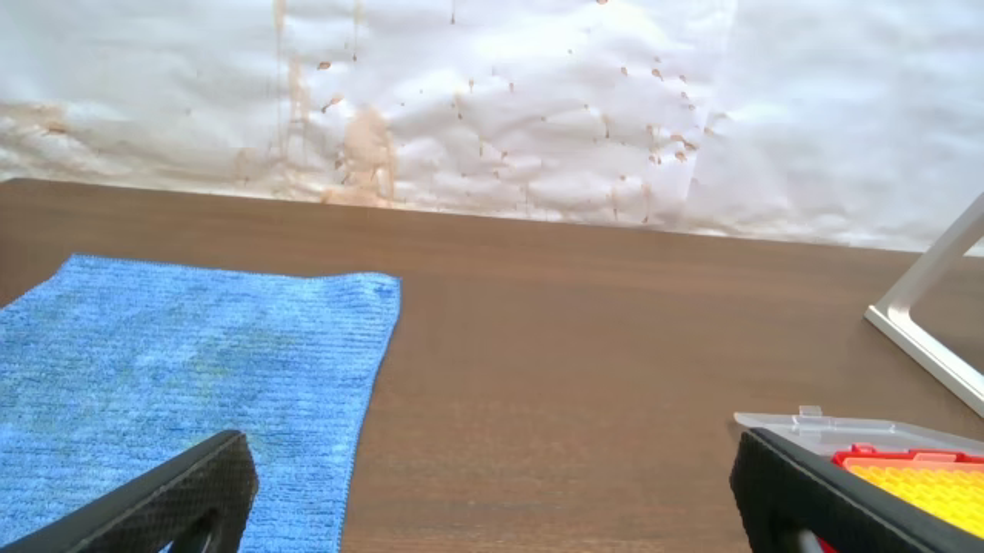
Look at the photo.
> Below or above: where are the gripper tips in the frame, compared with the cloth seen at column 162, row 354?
Below.
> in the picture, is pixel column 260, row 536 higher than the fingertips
No.
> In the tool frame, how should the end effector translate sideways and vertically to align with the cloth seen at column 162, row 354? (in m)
0.242 metres to the left, then 0.132 metres down.
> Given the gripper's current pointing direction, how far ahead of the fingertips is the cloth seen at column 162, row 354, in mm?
Approx. 206 millimetres.
